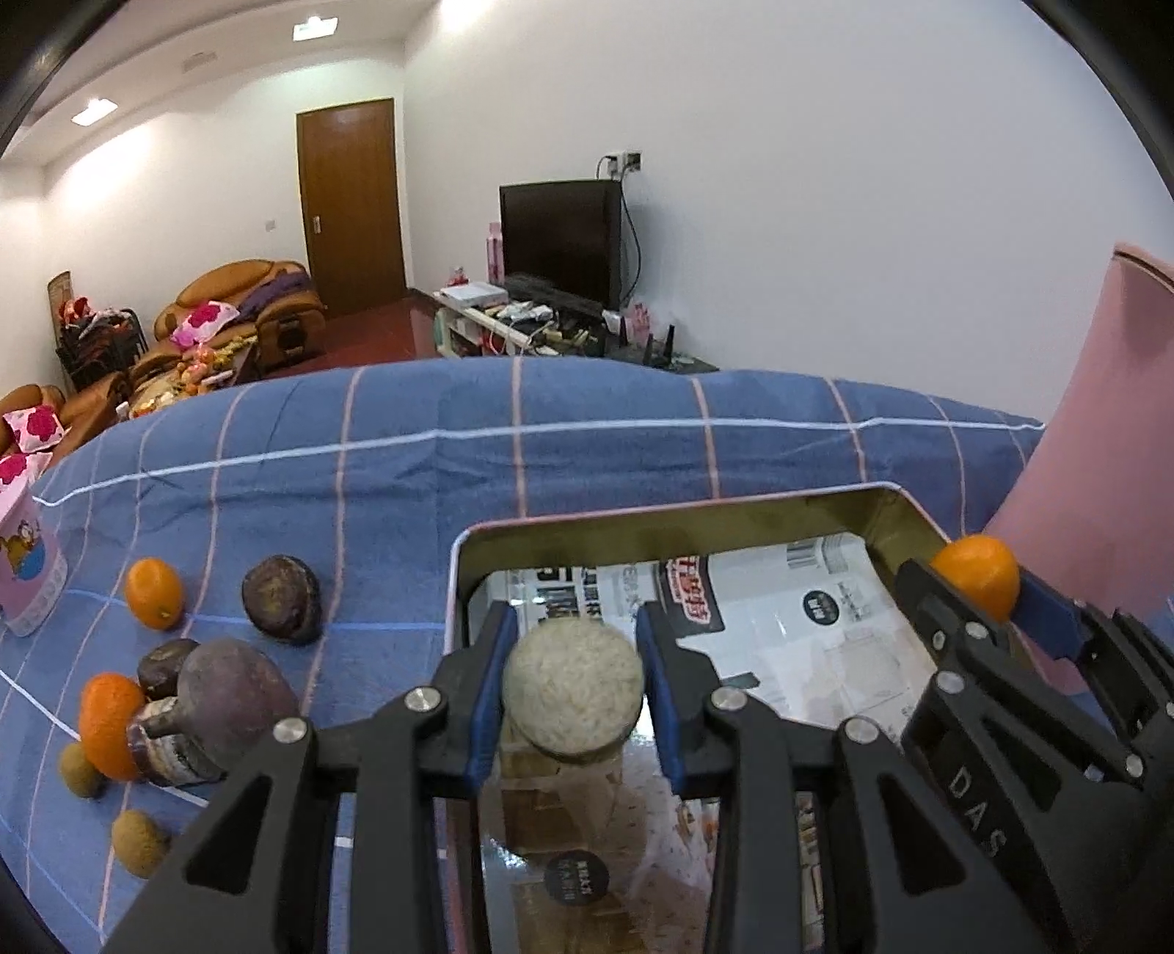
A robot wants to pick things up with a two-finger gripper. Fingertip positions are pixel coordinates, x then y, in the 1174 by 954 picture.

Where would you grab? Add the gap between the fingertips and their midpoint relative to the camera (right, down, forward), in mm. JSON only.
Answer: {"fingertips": [[232, 588], [369, 629]], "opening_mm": 89, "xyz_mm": [-126, 47, 168]}

